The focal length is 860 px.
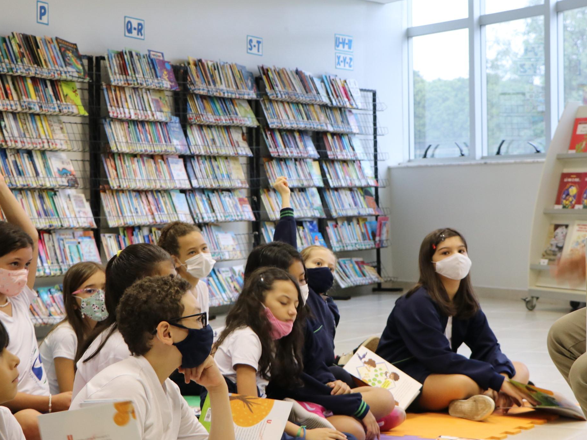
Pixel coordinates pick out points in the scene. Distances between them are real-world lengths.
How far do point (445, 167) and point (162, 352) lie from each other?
7.74 meters

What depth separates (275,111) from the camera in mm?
8436

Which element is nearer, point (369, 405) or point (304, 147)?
point (369, 405)

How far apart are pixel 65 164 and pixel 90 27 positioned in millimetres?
1206

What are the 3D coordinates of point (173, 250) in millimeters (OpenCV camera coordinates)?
(-574, 146, 4145)

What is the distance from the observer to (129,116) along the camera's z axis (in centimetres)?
707

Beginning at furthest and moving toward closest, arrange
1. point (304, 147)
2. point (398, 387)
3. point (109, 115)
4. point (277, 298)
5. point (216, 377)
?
point (304, 147) > point (109, 115) > point (398, 387) > point (277, 298) > point (216, 377)

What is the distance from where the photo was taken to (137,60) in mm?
7194

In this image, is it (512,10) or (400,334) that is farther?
(512,10)

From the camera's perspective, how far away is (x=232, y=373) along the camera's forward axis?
137 inches

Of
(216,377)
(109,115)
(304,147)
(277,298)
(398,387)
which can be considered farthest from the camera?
(304,147)

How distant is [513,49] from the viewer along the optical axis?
952 cm

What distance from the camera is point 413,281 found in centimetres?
1000

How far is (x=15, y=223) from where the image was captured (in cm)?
366

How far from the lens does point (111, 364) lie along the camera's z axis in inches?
101

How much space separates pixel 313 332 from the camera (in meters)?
3.83

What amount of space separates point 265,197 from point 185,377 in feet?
20.3

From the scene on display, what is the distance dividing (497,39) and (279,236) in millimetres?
5609

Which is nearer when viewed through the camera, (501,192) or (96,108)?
(96,108)

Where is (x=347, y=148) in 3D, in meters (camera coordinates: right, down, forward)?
(0.59, -0.78, 9.35)

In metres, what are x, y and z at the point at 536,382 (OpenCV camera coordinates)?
(1.44, 0.96, 5.00)

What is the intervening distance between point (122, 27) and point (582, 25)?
4783mm

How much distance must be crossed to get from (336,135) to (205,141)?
1996 mm
